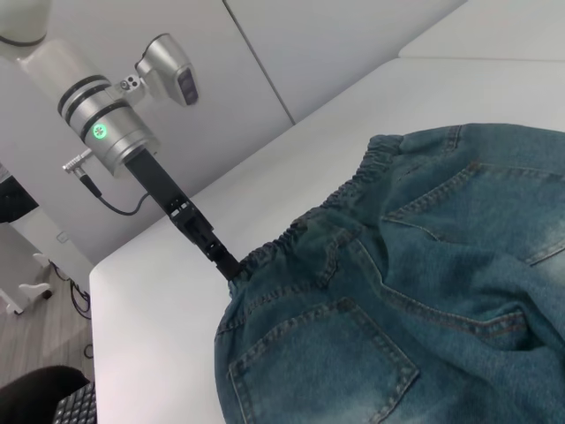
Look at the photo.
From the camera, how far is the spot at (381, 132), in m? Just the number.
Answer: 0.650
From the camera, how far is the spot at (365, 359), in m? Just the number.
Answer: 0.363
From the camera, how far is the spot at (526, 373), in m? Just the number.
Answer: 0.288
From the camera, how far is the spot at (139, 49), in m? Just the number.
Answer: 0.729
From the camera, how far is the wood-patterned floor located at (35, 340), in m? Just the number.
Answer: 2.374
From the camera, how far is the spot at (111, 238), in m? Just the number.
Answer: 0.824
